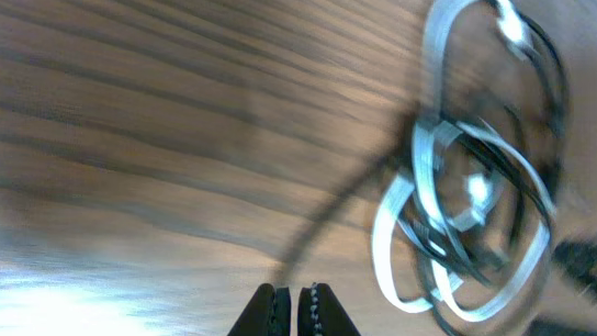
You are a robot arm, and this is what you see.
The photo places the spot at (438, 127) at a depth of 19.5 centimetres.
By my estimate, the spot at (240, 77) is 13.6 centimetres from the camera.
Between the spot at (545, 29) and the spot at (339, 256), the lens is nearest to the spot at (339, 256).
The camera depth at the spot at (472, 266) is 22.3 centimetres.
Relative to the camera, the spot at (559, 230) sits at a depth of 27.8 centimetres.
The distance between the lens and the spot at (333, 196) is 16.3 centimetres.
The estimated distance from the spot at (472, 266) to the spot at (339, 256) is 10.7 centimetres.
